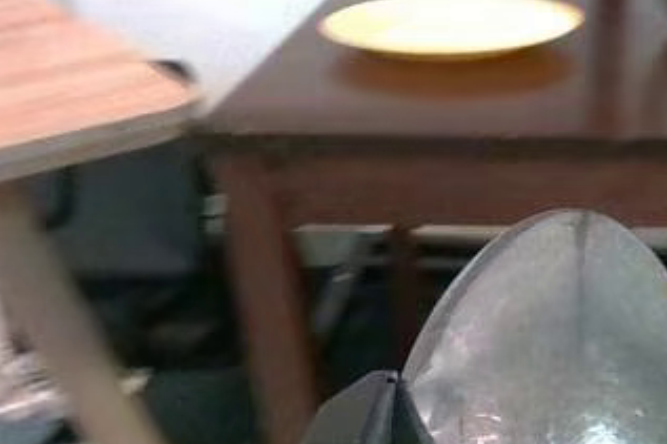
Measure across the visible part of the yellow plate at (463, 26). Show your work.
True span: about 21.3 cm
Endpoints: (320, 26), (577, 26)
Span in pixels = 577 - 320 = 257 px
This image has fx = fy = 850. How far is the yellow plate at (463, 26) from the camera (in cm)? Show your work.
Depth = focal length * true span / span in pixels = 850 * 21.3 / 257 = 70.4 cm
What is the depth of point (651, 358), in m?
0.098
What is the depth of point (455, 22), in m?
0.759
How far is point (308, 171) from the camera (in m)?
0.546
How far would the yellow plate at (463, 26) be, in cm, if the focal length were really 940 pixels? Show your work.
Depth = focal length * true span / span in pixels = 940 * 21.3 / 257 = 77.9 cm
